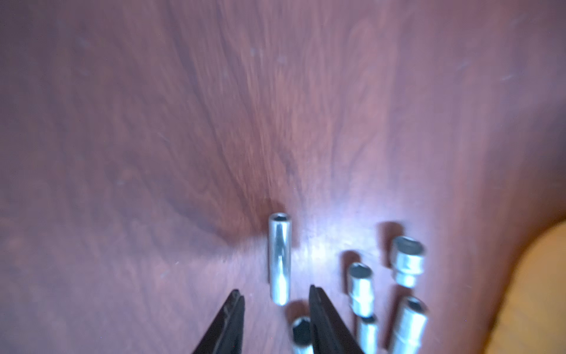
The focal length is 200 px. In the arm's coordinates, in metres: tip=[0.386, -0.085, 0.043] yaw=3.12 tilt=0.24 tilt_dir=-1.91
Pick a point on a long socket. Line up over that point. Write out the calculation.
Long socket: pixel (279, 257)
Where the gripper would land: (277, 273)
Offset right in the image ≈ 0.001 m
Offset up in the image ≈ 0.009 m
Image right, in the arm's axes = (cos(yaw), sin(yaw)) = (cos(3.12), sin(3.12)) = (-1.000, 0.022)
Image up, in the arm's axes = (-sin(yaw), cos(yaw)) = (-0.022, -1.000)
Move = offset right × image right + offset up × image up = 0.001 × (-1.000, 0.022) + 0.009 × (-0.022, -1.000) = (-0.001, -0.009) m
Target = tip + move = (0.386, -0.085) + (-0.001, -0.009) = (0.385, -0.094) m
Distance to move = √((-0.001)² + (-0.009)²) = 0.009 m
Lined up to begin with (within 0.02 m)? 0.009 < 0.02, so yes
